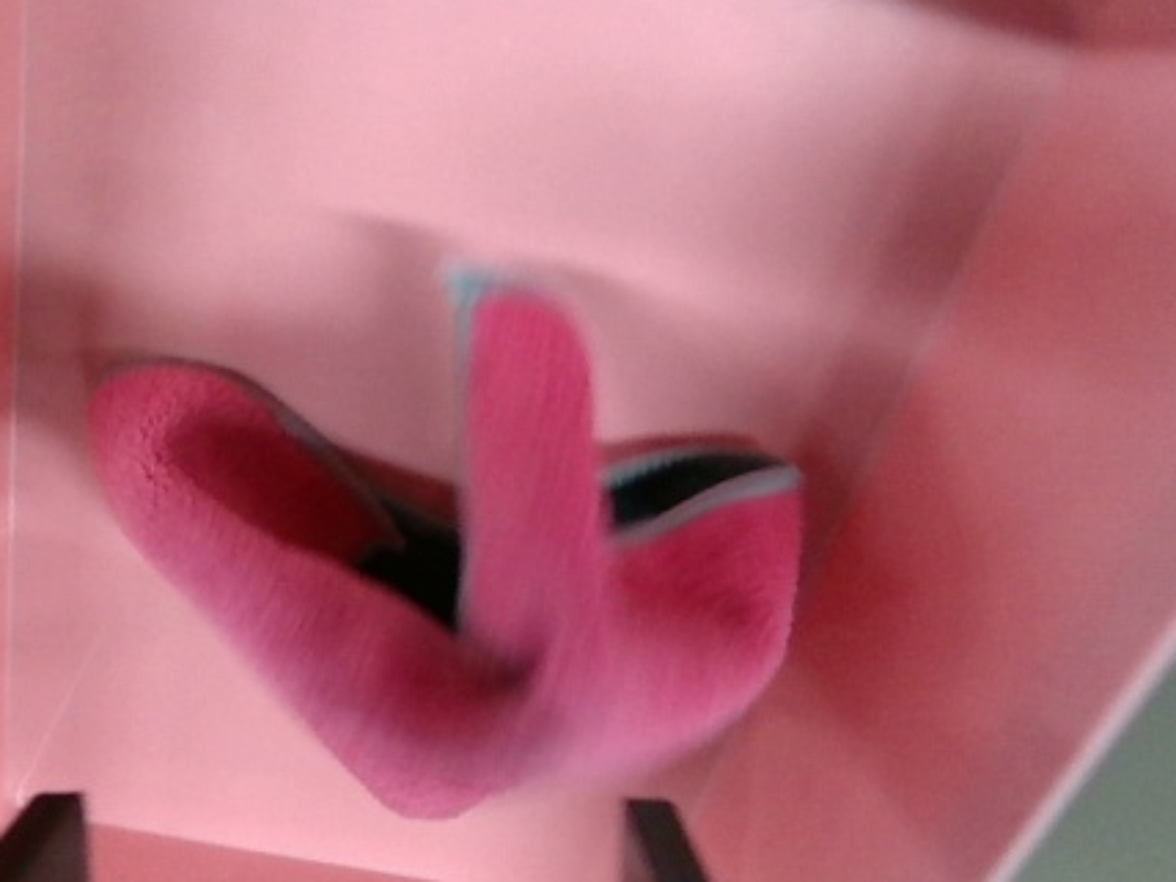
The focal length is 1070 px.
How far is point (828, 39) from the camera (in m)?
0.228
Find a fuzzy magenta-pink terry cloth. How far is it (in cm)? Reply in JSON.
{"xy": [581, 625], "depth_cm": 23.6}
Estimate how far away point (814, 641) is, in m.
0.290
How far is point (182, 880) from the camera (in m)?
0.341
